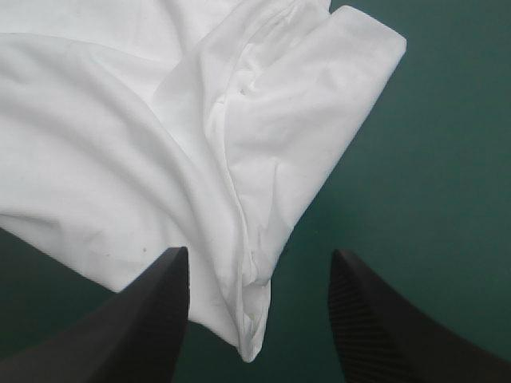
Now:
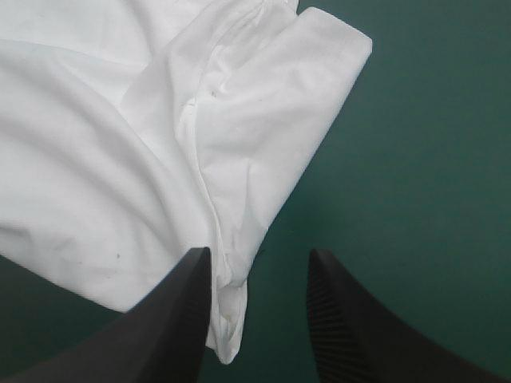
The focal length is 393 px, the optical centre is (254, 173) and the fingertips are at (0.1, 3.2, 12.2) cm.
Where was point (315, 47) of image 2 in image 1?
[347, 46]
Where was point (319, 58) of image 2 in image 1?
[351, 58]
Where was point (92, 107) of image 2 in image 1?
[123, 103]
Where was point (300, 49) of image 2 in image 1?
[332, 48]
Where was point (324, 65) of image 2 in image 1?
[356, 64]
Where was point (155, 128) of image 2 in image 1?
[184, 124]
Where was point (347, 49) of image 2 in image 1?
[380, 49]
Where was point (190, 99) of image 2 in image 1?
[220, 97]
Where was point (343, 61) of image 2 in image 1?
[376, 61]
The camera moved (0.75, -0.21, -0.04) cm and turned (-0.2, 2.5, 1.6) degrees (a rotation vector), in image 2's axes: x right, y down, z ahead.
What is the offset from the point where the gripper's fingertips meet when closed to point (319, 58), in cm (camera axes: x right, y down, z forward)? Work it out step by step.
Match in image 1: (351, 58)
Lens distortion: small
Corrected for the turn = (351, 58) rotated by (0.2, -2.5, -1.6) degrees = (330, 55)
Shift in x = 330 - 319 = 11 px
Pixels from centre = 330 - 254 = 76 px
Depth = (focal length * move right - pixels from centre * move ahead) / shift = (393 * 0.75 - 76 * (-0.04)) / 11 = (294.75 - (-3.04)) / 11 = 297.79 / 11 = 27.1 cm
Right of the camera = (x - centre x) * depth / focal length = (319 - 254) * 27.1 / 393 = 4.5 cm
Down from the camera = (y - centre y) * depth / focal length = (58 - 173) * 27.1 / 393 = -7.9 cm
Offset = (right, down, depth) - fingertips = (4.5, -7.9, 27.1) - (0.1, 3.2, 12.2) = (4.4, -11.1, 14.9) cm
Would the fingertips close on that exact spot? no
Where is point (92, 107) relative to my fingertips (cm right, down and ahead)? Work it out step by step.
Match in image 1: (123, 103)
Lens distortion: small
Corrected for the turn = (123, 103) rotated by (0.2, -2.5, -1.6) degrees = (102, 104)
Shift in x = 102 - 92 = 10 px
Pixels from centre = 102 - 254 = -152 px
Depth = (focal length * move right - pixels from centre * move ahead) / shift = (393 * 0.75 - (-152) * (-0.04)) / 10 = (294.75 - 6.08) / 10 = 288.67 / 10 = 28.9 cm
Right of the camera = (x - centre x) * depth / focal length = (92 - 254) * 28.9 / 393 = -11.9 cm
Down from the camera = (y - centre y) * depth / focal length = (107 - 173) * 28.9 / 393 = -4.9 cm
Offset = (right, down, depth) - fingertips = (-11.9, -4.9, 28.9) - (0.1, 3.2, 12.2) = (-12.0, -8.1, 16.7) cm
Would the fingertips close on that exact spot? no
